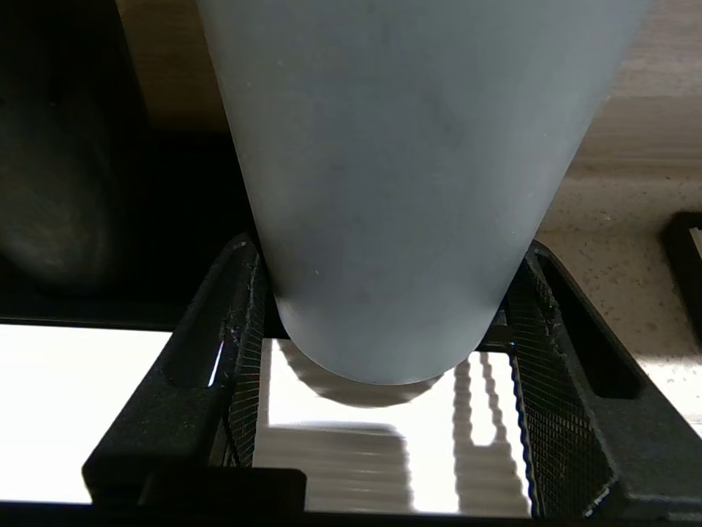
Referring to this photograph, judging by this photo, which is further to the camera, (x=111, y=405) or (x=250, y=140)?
(x=111, y=405)

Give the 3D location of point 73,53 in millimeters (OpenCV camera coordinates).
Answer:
(-69, -53, 118)

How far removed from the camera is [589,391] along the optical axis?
0.085 metres

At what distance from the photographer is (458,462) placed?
0.551ft

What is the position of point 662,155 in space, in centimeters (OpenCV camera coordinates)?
(16.5, -5.7, 25.1)

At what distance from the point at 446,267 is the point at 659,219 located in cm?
24.5

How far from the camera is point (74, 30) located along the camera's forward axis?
116mm

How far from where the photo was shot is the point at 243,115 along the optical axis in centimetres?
7.9

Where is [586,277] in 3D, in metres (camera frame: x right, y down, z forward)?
(0.130, 0.008, 0.262)

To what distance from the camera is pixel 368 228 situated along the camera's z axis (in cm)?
8.4

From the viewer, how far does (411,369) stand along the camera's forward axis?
121 millimetres

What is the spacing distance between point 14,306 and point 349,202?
157mm

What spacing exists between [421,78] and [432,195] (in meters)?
0.020

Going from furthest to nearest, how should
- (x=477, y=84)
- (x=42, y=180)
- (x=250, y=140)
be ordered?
1. (x=42, y=180)
2. (x=250, y=140)
3. (x=477, y=84)

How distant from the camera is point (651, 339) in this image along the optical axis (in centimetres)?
24.2

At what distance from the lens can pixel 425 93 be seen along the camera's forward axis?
6.3 cm

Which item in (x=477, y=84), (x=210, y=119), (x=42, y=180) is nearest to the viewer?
(x=477, y=84)

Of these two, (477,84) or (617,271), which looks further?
(617,271)

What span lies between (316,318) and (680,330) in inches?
8.81

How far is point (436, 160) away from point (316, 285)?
4.2 cm

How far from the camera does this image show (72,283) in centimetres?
16.7

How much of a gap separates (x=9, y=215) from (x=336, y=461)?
0.130 meters

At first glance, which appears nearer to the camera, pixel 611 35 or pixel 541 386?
pixel 611 35
